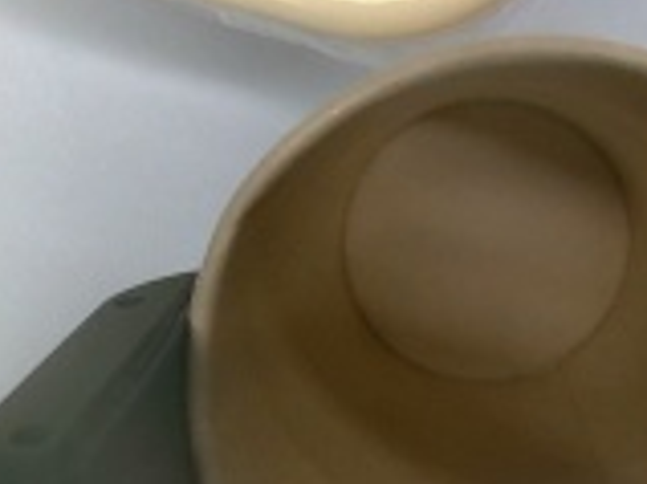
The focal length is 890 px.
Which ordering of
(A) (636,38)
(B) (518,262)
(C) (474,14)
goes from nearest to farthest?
(C) (474,14) → (B) (518,262) → (A) (636,38)

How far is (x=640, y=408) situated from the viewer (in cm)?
12.5

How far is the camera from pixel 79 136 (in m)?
0.28

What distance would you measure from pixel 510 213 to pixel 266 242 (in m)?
0.07

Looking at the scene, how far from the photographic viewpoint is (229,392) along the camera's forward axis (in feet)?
0.30

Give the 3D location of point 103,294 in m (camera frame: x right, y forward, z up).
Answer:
(-0.068, 0.291, -0.017)

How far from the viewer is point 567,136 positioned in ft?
0.50

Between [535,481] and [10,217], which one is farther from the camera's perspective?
[10,217]

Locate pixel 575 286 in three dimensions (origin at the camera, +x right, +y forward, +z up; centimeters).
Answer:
(4.6, 15.8, -0.8)

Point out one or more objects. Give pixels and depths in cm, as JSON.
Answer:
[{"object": "beige paper cup", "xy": [531, 376], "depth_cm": 16.1}]

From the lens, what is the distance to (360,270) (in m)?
0.16

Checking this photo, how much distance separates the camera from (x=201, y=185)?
279 millimetres

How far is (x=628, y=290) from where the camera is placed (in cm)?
15.3

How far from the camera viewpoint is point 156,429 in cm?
8.0

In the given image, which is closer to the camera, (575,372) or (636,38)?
(575,372)

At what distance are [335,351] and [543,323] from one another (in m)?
0.04

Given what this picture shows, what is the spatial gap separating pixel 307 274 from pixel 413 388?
0.04 metres

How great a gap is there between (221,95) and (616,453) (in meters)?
0.18
